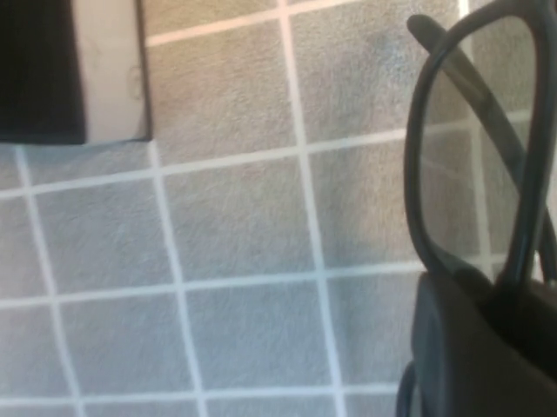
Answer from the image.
Q: Find which of the spot at [536, 321] and the spot at [42, 273] lies farther from the camera.
A: The spot at [42, 273] sits farther back.
Q: The spot at [258, 59] closer than 0.35 meters to the lens? True or false?
A: True
Q: Compare the depth of the spot at [81, 32] and the spot at [285, 155]. Which is farther?
A: The spot at [285, 155] is the more distant one.
Q: Depth estimate for the spot at [73, 316], please. (in metres) Roughly is fine.
A: Looks like 0.19 meters.
Q: What's the distance to the spot at [121, 224] from the camera position, in metres? Roughly is fine.
A: Roughly 0.18 meters.
Q: how far between the spot at [81, 32] and the spot at [258, 59]
(in metres) Roughly is fine.
A: I'd say 0.05 meters.
Q: In the actual world, the spot at [536, 321] is how far from the spot at [121, 224], in metres? Roughly is fine.
A: My estimate is 0.13 meters.
